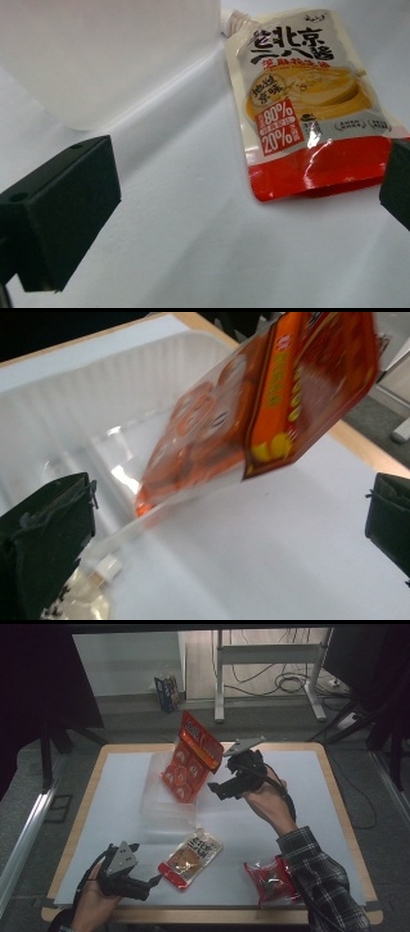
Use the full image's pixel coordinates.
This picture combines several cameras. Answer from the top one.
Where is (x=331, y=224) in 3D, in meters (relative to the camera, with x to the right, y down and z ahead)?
(0.064, 0.035, 0.135)

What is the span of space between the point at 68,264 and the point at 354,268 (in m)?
0.12

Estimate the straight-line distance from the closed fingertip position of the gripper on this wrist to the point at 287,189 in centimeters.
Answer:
3.7

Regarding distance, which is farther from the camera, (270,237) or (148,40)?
(148,40)

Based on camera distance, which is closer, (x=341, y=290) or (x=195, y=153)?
(x=341, y=290)

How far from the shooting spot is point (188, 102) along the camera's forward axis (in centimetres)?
19.3

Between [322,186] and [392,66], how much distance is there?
0.12m

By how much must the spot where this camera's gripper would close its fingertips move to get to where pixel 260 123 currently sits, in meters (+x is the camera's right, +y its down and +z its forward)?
(0.013, -0.020, 0.051)

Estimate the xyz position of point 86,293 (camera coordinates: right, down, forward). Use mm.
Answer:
(-56, 66, 138)

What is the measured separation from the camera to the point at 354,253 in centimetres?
12.6

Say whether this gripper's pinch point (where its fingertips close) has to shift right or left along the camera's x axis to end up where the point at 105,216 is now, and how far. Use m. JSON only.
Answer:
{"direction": "left", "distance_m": 0.050}

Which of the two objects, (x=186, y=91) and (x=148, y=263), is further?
(x=186, y=91)

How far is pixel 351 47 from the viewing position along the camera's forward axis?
0.625 ft

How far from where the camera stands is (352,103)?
149mm

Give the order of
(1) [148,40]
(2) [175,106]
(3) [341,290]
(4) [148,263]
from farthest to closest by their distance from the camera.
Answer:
(2) [175,106], (1) [148,40], (4) [148,263], (3) [341,290]

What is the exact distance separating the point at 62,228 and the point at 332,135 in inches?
4.89

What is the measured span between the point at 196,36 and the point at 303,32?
0.264 feet

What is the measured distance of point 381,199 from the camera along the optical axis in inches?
3.37

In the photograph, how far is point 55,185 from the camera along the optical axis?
68 millimetres

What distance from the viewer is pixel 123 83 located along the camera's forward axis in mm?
174

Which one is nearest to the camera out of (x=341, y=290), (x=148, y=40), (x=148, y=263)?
(x=341, y=290)

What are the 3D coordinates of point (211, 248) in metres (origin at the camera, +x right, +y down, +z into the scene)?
(0.004, 0.047, 0.138)

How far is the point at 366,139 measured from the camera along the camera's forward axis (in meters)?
0.14

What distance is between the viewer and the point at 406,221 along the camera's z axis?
7.6 cm

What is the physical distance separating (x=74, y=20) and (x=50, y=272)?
11.1cm

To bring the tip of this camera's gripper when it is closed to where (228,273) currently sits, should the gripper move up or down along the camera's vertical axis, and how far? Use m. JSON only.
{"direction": "down", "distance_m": 0.055}

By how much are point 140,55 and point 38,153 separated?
9.2 centimetres
